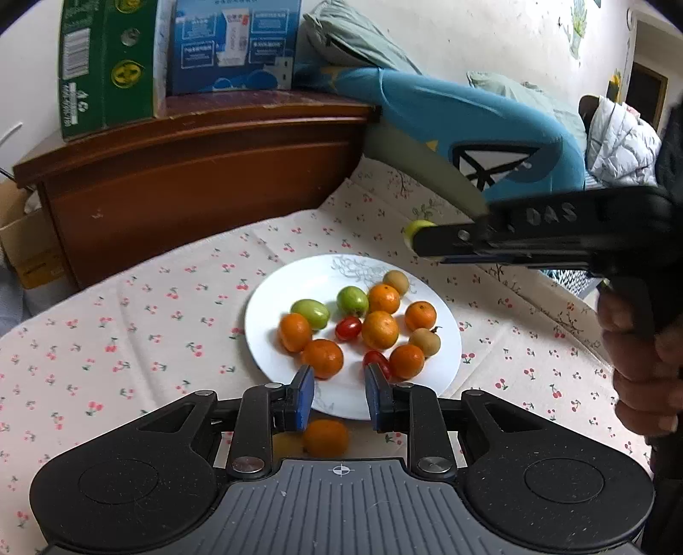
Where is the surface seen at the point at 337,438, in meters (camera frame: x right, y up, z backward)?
(-0.004, -0.098, -0.201)

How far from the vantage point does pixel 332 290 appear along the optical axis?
0.338 meters

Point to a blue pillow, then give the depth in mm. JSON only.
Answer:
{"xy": [470, 135], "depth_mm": 312}

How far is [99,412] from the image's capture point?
0.191 meters

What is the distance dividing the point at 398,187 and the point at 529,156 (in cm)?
18.6

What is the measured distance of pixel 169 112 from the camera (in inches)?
11.29

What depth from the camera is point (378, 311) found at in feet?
0.930

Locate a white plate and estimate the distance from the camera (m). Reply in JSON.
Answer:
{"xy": [298, 281], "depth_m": 0.333}

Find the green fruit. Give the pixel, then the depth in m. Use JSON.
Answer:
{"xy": [415, 228], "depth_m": 0.191}

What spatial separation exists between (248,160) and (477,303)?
337mm

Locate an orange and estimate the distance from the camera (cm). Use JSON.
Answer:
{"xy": [325, 437], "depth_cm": 19.9}

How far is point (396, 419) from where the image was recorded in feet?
0.345

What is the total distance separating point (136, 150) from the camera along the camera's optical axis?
0.903ft

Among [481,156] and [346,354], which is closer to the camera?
[346,354]

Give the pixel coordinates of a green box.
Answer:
(105,64)

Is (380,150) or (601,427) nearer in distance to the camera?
(601,427)

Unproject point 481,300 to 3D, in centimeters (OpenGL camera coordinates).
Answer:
(16.8, -0.7, -36.0)

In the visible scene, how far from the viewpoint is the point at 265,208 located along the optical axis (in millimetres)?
434

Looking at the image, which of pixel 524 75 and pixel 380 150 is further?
pixel 524 75

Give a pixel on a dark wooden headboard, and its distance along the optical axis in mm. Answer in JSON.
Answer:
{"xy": [191, 170], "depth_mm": 335}

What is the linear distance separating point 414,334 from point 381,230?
0.196 meters

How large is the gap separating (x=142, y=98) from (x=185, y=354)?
0.875 ft

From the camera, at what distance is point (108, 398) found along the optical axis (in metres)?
0.203
